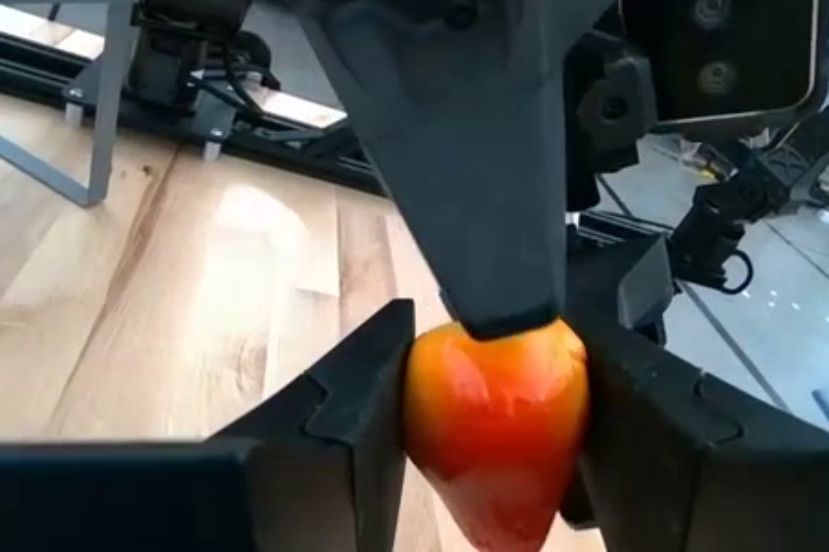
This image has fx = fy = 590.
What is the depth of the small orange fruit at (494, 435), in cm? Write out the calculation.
Actual size ≈ 2.5 cm
Edge pixels: (405, 435), (582, 435)
Apparent size = 582 - 405 = 177 px
Distance from the camera = focal length × actual size / apparent size = 590 × 2.5 / 177 = 8.3 cm
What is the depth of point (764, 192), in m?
0.623
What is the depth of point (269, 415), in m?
0.064
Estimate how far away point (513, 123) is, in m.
0.078
